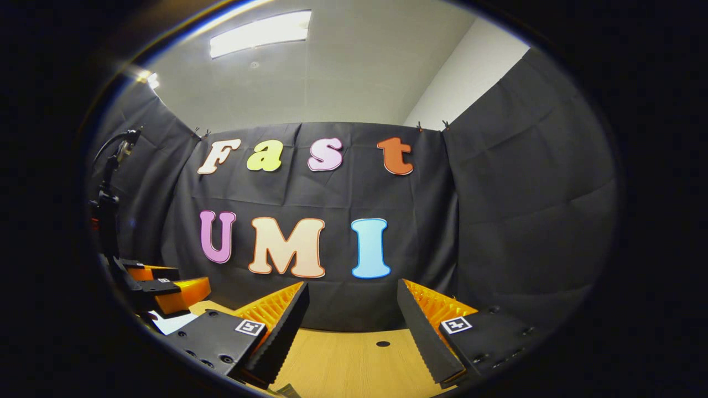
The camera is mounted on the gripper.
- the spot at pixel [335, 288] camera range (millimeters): 671
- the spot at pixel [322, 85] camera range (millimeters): 1748
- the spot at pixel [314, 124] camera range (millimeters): 1029
